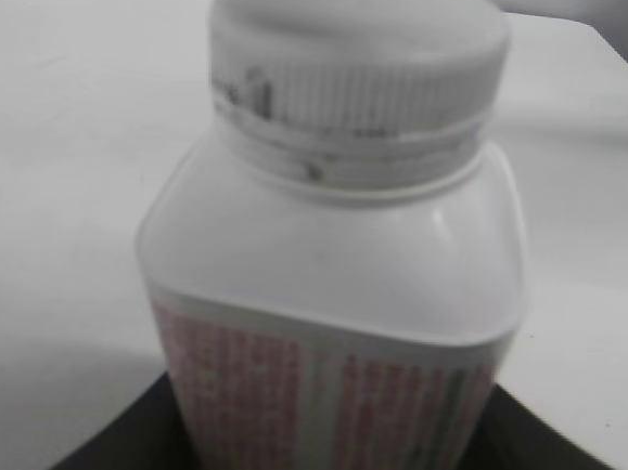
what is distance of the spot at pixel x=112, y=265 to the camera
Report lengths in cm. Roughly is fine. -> Along the camera's viewing axis, the spot at pixel x=112, y=265 is 20 cm out.
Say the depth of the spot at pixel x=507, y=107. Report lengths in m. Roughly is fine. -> Seen from the camera, the spot at pixel x=507, y=107 lies at a depth of 0.34 m.
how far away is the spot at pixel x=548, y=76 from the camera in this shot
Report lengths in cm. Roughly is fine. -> The range from the camera to the spot at pixel x=548, y=76 is 39 cm.
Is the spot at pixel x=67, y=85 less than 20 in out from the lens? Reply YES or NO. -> YES
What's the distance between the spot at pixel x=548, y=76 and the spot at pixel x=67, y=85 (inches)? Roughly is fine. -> The estimated distance from the spot at pixel x=67, y=85 to the spot at pixel x=548, y=76 is 13 in.
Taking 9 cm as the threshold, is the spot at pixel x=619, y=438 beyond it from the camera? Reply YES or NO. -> YES
